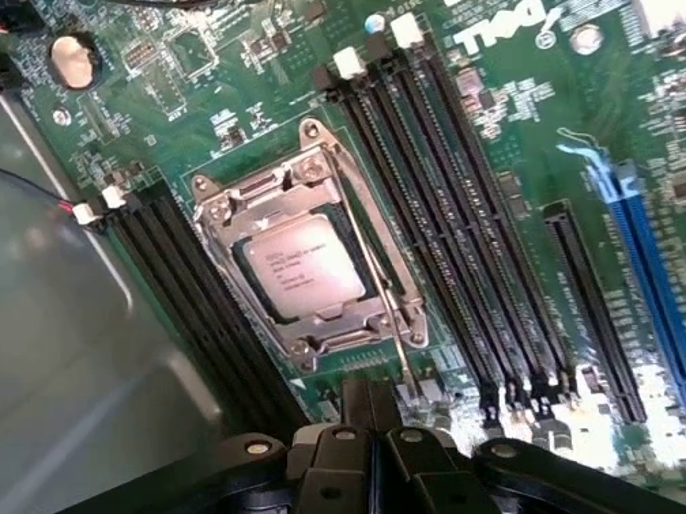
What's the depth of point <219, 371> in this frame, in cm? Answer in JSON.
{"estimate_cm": 26.6}
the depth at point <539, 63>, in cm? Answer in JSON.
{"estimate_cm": 16.7}
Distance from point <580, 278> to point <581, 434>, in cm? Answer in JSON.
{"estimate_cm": 7.8}
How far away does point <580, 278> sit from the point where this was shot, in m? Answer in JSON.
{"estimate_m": 0.187}
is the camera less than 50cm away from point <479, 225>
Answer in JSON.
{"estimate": true}
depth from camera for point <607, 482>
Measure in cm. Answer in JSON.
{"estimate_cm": 9.3}
